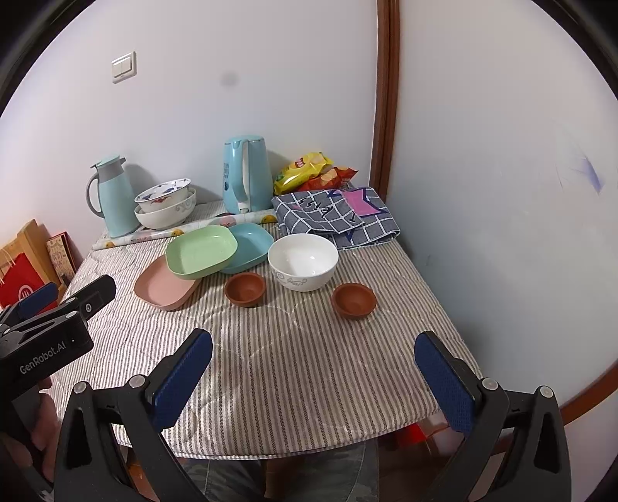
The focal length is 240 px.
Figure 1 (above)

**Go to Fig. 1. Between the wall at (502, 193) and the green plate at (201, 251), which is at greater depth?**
green plate

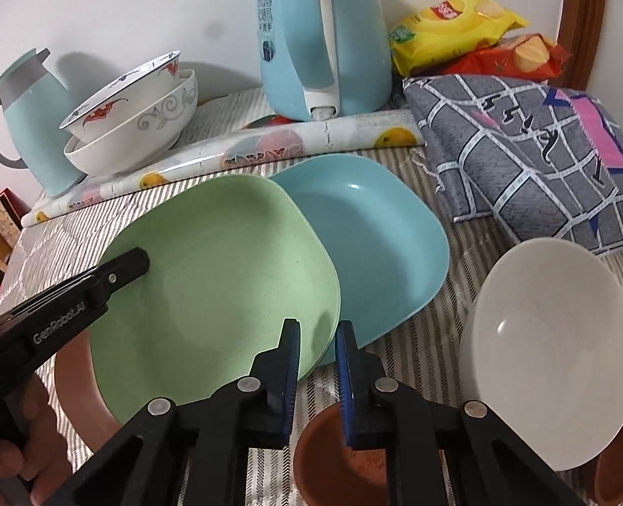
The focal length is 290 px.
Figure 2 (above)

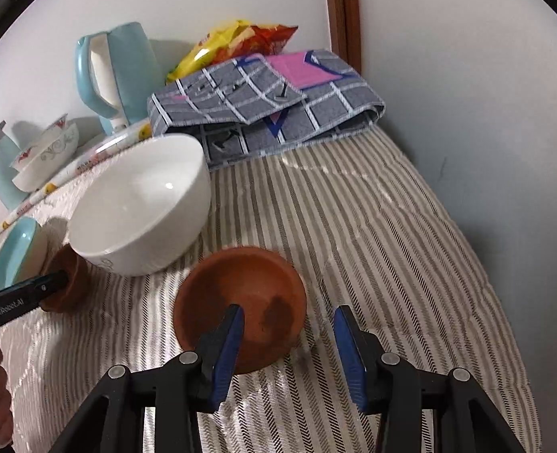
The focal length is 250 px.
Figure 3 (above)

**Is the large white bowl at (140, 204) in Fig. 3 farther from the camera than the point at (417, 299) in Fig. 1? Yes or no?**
no

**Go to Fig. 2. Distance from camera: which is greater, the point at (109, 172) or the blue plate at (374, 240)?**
point at (109, 172)

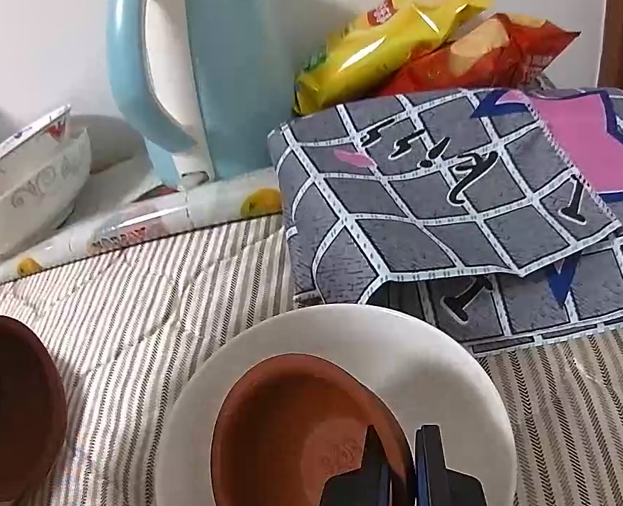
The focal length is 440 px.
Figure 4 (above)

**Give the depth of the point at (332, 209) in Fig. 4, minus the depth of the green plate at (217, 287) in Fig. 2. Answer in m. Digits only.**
0.043

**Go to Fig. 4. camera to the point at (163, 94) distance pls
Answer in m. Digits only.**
0.306

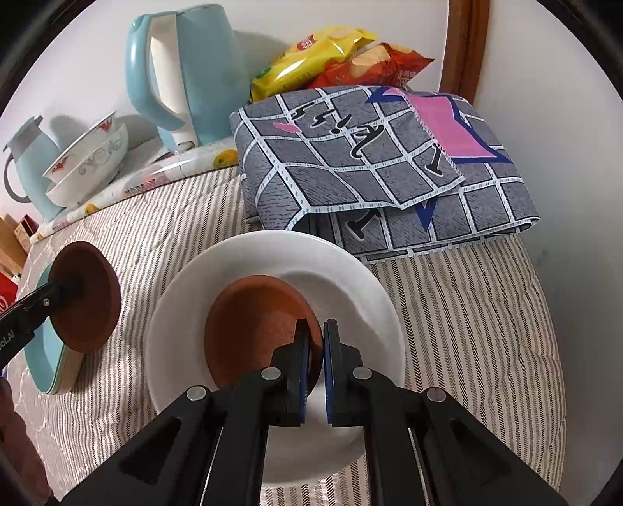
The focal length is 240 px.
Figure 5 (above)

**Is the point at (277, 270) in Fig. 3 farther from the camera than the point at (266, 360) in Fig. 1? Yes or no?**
no

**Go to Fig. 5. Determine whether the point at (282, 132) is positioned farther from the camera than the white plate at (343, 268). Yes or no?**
yes

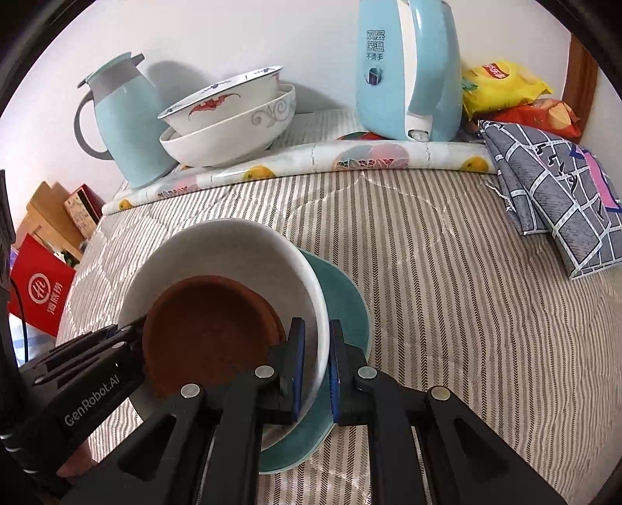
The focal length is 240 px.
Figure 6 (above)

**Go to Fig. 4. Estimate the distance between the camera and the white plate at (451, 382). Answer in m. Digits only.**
0.143

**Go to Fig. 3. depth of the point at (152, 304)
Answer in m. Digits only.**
0.157

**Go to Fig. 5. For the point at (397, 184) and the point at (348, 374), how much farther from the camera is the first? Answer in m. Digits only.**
0.094

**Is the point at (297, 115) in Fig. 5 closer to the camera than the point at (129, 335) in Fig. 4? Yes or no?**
yes

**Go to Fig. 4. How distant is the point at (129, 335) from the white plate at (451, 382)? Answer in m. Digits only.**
0.217

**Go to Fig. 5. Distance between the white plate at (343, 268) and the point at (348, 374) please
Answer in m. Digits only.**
0.052

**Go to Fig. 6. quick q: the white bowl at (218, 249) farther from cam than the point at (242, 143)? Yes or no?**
no

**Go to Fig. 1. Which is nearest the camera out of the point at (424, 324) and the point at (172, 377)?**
point at (172, 377)

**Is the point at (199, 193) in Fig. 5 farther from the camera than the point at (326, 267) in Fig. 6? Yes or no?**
yes

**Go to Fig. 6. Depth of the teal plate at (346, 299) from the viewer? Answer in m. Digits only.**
0.131

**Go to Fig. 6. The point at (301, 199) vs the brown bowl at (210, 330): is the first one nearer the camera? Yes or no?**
no

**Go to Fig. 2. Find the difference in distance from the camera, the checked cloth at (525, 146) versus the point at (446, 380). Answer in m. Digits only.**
0.030

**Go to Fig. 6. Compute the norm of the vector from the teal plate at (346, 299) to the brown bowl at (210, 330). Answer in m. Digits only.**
0.078

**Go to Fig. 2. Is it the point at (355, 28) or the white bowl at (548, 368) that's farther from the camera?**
point at (355, 28)

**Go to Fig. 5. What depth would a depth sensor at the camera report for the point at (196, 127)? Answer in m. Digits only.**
0.224

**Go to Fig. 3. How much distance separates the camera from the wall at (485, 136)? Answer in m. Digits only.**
0.202

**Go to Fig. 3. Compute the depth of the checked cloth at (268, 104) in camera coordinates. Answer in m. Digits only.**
0.250

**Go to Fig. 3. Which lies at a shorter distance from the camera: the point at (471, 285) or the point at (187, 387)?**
point at (187, 387)

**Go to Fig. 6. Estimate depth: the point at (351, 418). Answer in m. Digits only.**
0.063

